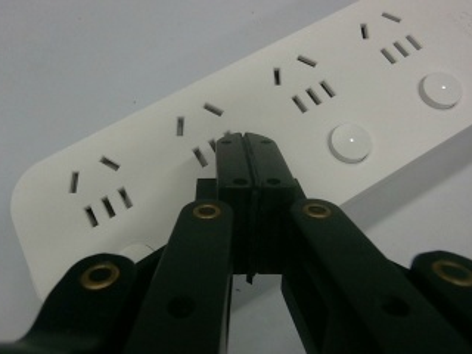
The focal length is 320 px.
Suppose you stand behind the camera facing the same way. Which shoulder, left or right, is the round button at pixel (x=350, y=139) farther from?
Options: right | left
Answer: left
If the camera had to face away from the round button at pixel (x=350, y=139), which way would it rotate, right or left?
Options: right | left
Answer: left
